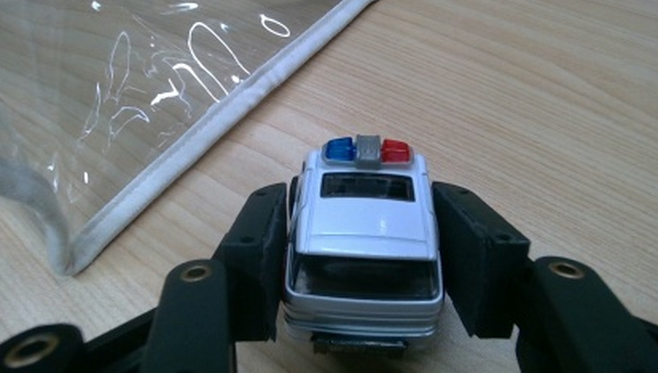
is the surface at (405, 233) more distant from the lens than the surface at (109, 120)
Reply YES or NO.

NO

From where the camera stands, is the white toy police car or the surface at (443, 168) closer?

the white toy police car

how far between the surface at (650, 268) and the surface at (505, 198)

about 48mm

